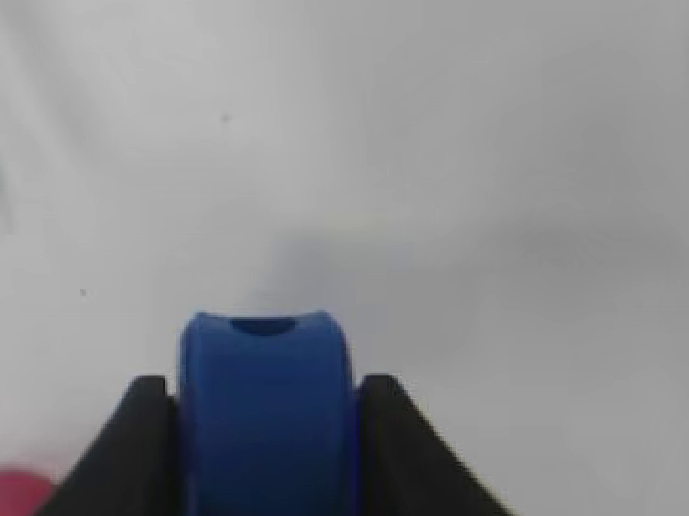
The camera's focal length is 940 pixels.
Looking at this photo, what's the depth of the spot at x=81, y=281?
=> Roughly 17.0 cm
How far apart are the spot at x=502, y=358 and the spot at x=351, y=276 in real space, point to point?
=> Roughly 3.0 cm
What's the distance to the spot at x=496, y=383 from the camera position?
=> Roughly 17.2 cm
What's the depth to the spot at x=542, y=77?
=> Roughly 15.7 cm
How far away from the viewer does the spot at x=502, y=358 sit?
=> Roughly 17.1 cm
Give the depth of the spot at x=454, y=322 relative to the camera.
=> Roughly 16.9 cm
